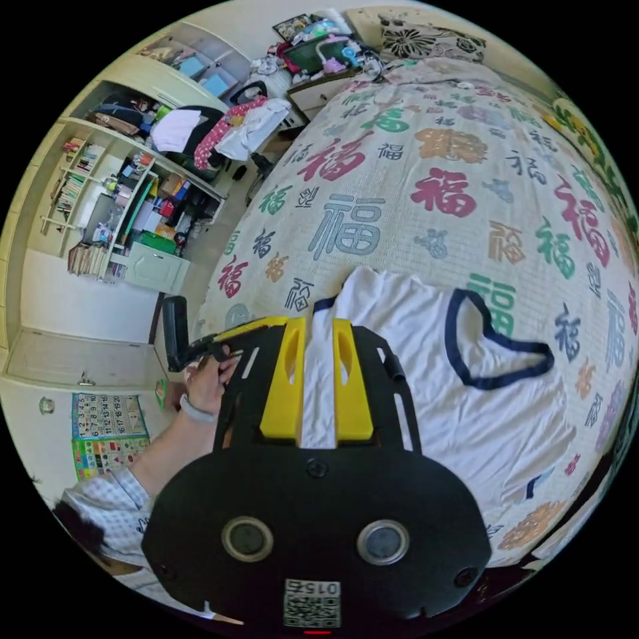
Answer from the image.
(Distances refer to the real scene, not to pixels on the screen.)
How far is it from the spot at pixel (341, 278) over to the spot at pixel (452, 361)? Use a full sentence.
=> The Euclidean distance from the spot at pixel (341, 278) to the spot at pixel (452, 361) measures 19.6 centimetres.
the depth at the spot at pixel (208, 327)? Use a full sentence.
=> The spot at pixel (208, 327) appears at a camera distance of 43.1 centimetres.
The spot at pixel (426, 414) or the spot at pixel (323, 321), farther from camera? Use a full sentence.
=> Comparing the spot at pixel (323, 321) and the spot at pixel (426, 414), the more distant object is the spot at pixel (323, 321).
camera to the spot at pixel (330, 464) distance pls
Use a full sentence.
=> The distance between the lens and the spot at pixel (330, 464) is 4.6 centimetres.
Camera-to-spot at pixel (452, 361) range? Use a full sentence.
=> The spot at pixel (452, 361) lies at roughly 19.5 centimetres from the camera.
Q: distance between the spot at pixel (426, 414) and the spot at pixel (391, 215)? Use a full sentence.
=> The distance of the spot at pixel (426, 414) from the spot at pixel (391, 215) is about 29.3 centimetres.
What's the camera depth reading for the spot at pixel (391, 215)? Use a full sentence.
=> Measured from the camera, the spot at pixel (391, 215) is 25.6 centimetres away.
